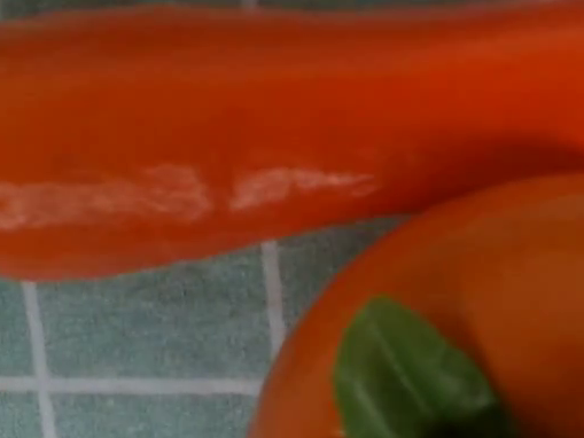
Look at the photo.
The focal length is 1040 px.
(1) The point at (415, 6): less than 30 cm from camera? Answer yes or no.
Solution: yes
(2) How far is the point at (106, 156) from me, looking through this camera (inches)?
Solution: Close to 5.7 in.
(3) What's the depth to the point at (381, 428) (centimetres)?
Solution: Looks like 10.5 cm.
